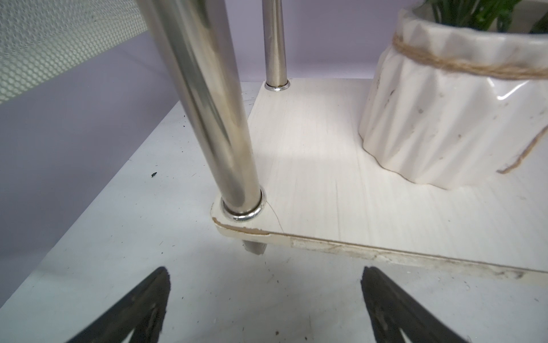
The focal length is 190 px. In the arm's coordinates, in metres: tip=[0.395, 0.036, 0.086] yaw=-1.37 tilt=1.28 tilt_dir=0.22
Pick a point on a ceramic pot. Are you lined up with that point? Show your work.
Ceramic pot: at (448, 126)
Spot straight below the gripper: (278, 313)
Offset right in the image ≈ 0.097 m
Offset up in the image ≈ 0.053 m
Image right, in the arm's axes = (cos(yaw), sin(yaw)) = (cos(-1.37), sin(-1.37)) = (0.199, -0.980)
Image up, in the arm's axes = (-sin(yaw), cos(yaw)) = (0.980, 0.199)
Move = offset right × image right + offset up × image up = 0.097 × (0.199, -0.980) + 0.053 × (0.980, 0.199) = (0.071, -0.085) m
Goal = tip + move = (0.395, 0.036) + (0.071, -0.085) = (0.466, -0.049) m
Distance to move = √(0.071² + (-0.085)²) = 0.111 m
Lined up (within 0.02 m)? 0.111 ≥ 0.02, so no
